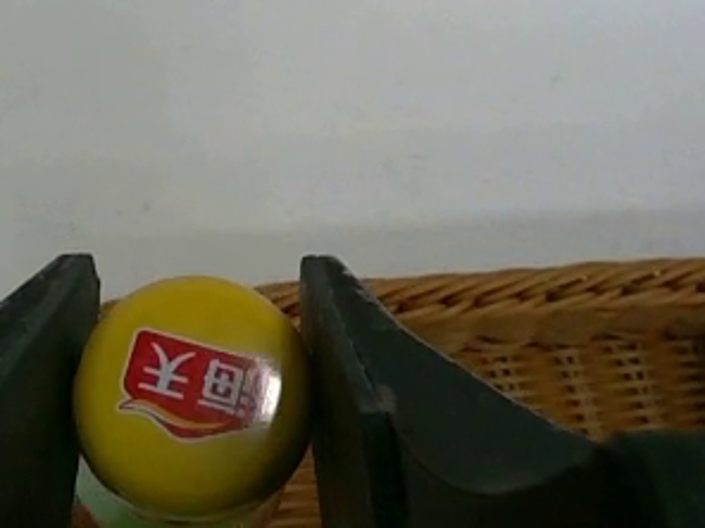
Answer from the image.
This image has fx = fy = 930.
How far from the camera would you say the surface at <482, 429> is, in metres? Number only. 0.082
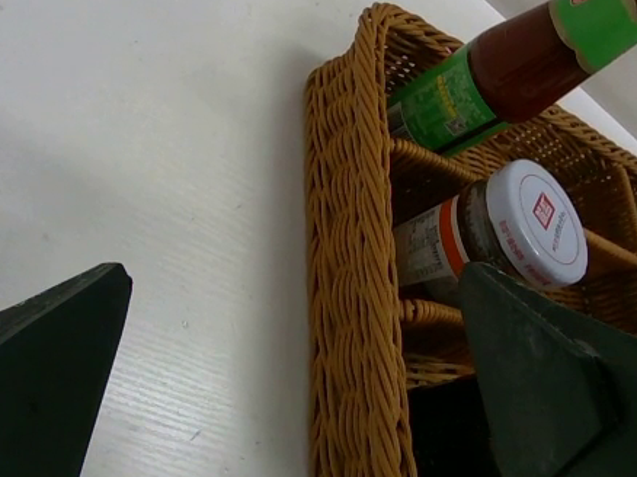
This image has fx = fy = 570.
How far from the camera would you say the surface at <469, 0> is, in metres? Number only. 0.539
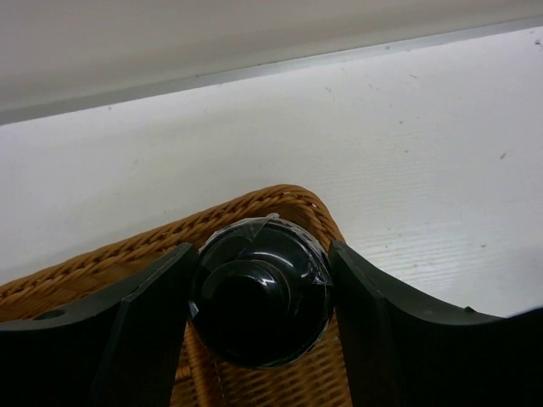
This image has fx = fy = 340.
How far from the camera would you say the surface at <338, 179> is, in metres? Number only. 0.321
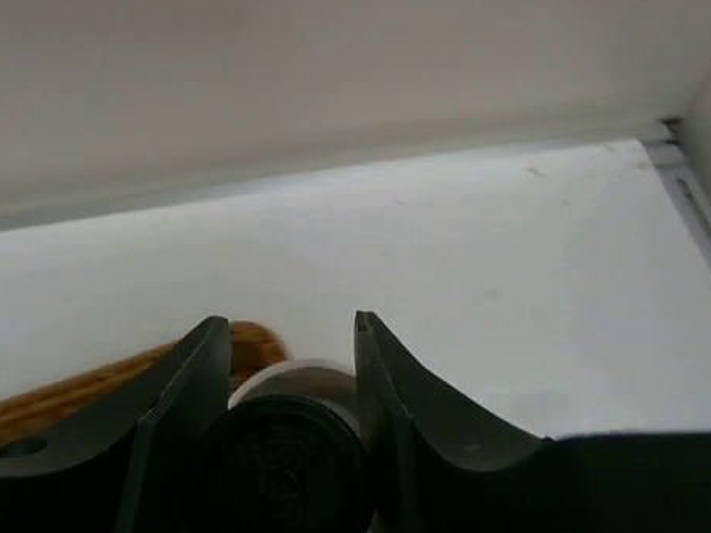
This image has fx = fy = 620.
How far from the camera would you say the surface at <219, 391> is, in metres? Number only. 0.132
